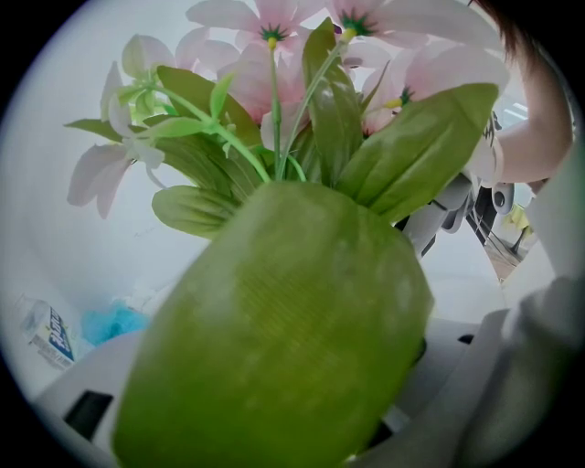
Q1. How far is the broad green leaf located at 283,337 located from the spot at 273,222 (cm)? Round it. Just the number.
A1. 6

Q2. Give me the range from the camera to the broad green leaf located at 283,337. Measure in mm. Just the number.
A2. 53

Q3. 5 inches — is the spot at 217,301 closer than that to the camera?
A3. yes

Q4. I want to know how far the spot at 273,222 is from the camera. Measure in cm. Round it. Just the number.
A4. 9

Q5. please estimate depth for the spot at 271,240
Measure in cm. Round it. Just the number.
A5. 8

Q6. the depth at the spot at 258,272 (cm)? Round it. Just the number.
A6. 7

